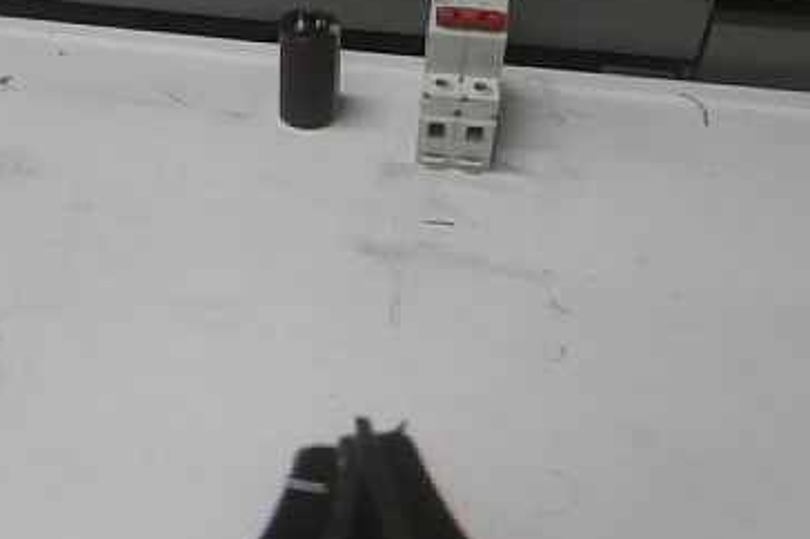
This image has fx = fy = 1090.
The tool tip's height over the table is 21.9 centimeters.
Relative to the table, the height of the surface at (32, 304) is 0.0 centimeters.
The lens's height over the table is 31.9 centimeters.
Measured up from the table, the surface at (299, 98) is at 1.7 centimeters.
